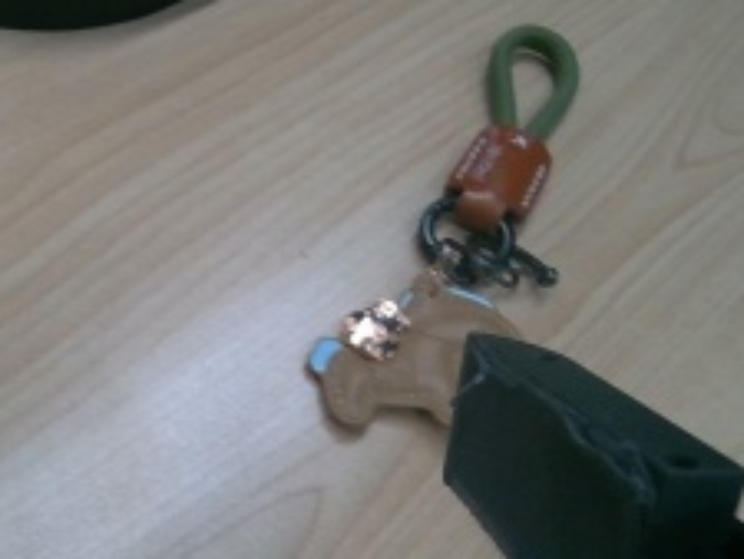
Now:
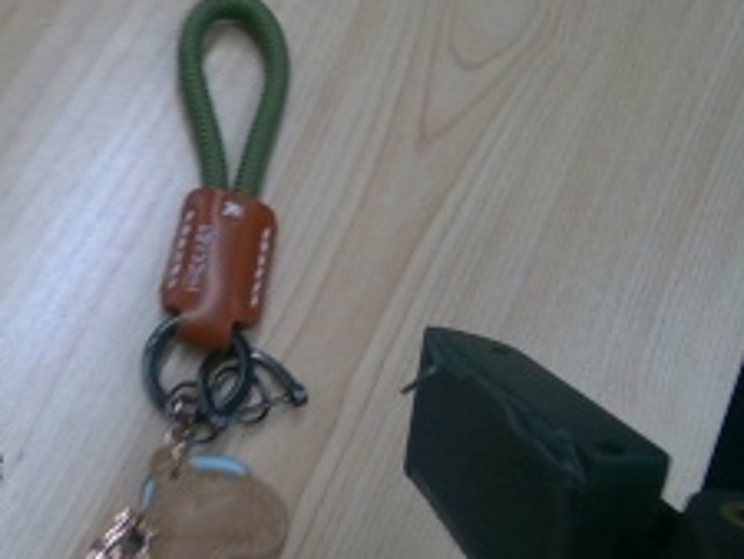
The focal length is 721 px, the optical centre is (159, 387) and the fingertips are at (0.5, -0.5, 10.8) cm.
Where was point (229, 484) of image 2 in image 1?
[481, 313]
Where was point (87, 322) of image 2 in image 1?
[379, 188]
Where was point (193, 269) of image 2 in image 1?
[481, 167]
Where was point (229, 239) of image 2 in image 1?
[513, 160]
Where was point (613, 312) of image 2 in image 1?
out of view
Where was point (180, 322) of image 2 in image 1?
[459, 201]
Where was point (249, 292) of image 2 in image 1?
[522, 197]
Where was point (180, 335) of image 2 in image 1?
[456, 212]
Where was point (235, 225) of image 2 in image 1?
[519, 153]
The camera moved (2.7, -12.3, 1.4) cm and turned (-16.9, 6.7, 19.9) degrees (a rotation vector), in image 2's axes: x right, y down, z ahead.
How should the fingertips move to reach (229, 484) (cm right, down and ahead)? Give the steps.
Match in image 1: (481, 313)
Lens distortion: small
Corrected for the turn = (481, 313) rotated by (16.9, -6.7, -19.9) degrees = (328, -4)
Parallax in y = -4 - 484 = -488 px
Pixels from centre = -4 - 387 = -391 px
Depth = (focal length * move down - pixels from centre * move ahead) / parallax = (721 * (-12.3) - (-391) * 1.4) / (-488) = (-8868.3 - (-547.4)) / (-488) = -8320.9 / (-488) = 17.1 cm
Right of the camera = (x - centre x) * depth / focal length = (229 - 159) * 17.1 / 721 = 1.7 cm
Down from the camera = (y - centre y) * depth / focal length = (484 - 387) * 17.1 / 721 = 2.3 cm
From the fingertips = (right, down, depth) - fingertips = (1.7, 2.3, 17.1) - (0.5, -0.5, 10.8) = (1.2, 2.8, 6.3) cm
Is that point where the fingertips would close? no
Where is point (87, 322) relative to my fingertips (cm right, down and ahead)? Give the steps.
Match in image 1: (379, 188)
Lens distortion: small
Corrected for the turn = (379, 188) rotated by (16.9, -6.7, -19.9) degrees = (187, -117)
Parallax in y = -117 - 322 = -439 px
Pixels from centre = -117 - 387 = -504 px
Depth = (focal length * move down - pixels from centre * move ahead) / parallax = (721 * (-12.3) - (-504) * 1.4) / (-439) = (-8868.3 - (-705.6)) / (-439) = -8162.7 / (-439) = 18.6 cm
Right of the camera = (x - centre x) * depth / focal length = (87 - 159) * 18.6 / 721 = -1.9 cm
Down from the camera = (y - centre y) * depth / focal length = (322 - 387) * 18.6 / 721 = -1.7 cm
From the fingertips = (right, down, depth) - fingertips = (-1.9, -1.7, 18.6) - (0.5, -0.5, 10.8) = (-2.4, -1.2, 7.8) cm
Is that point where the fingertips would close? no
